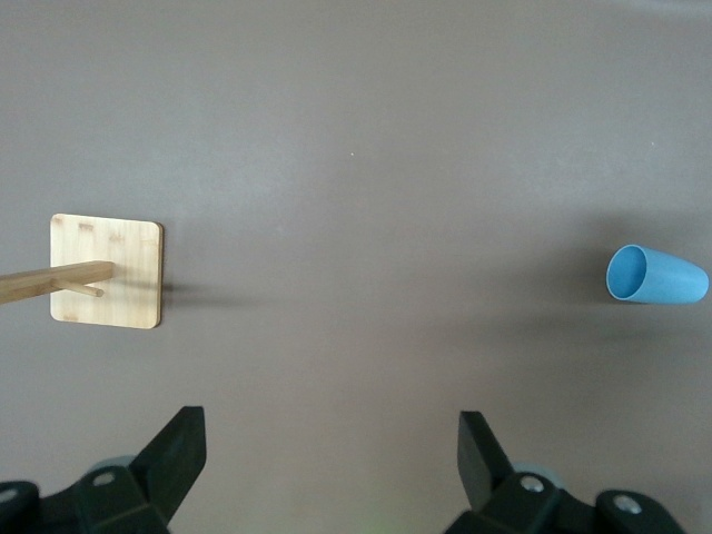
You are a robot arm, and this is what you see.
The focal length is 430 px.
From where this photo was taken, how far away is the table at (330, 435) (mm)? 661 mm
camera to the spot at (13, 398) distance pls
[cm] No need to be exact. 66 cm
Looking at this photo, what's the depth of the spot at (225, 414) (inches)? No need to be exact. 26 in
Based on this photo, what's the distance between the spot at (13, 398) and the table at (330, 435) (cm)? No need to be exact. 49 cm
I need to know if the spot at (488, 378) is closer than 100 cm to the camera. yes
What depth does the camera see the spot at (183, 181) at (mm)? 622 mm
